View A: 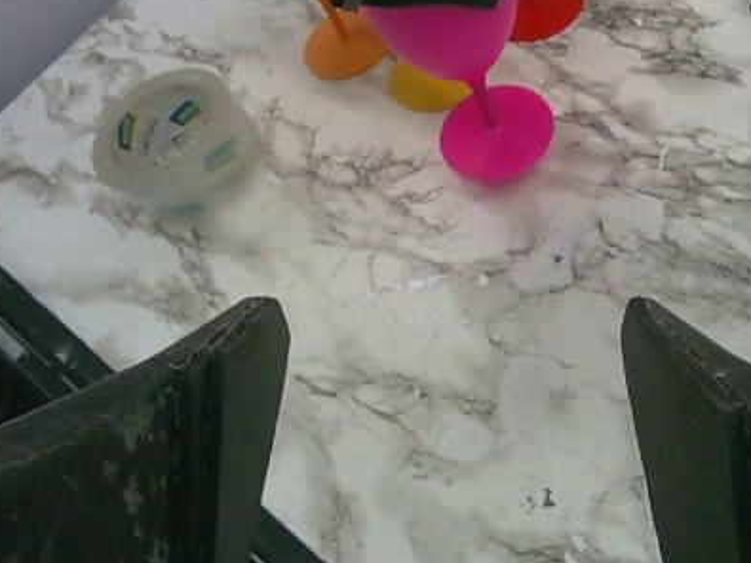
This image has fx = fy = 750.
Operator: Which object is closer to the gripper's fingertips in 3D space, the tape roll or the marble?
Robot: The marble.
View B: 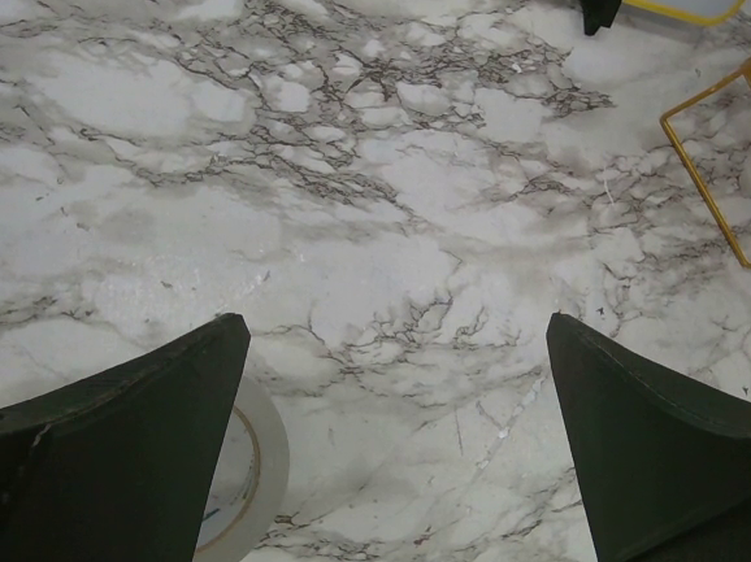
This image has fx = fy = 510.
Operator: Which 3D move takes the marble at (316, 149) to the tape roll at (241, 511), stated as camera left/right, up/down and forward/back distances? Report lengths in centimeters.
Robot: Left 2.1 centimeters, down 19.5 centimeters and back 8.1 centimeters.
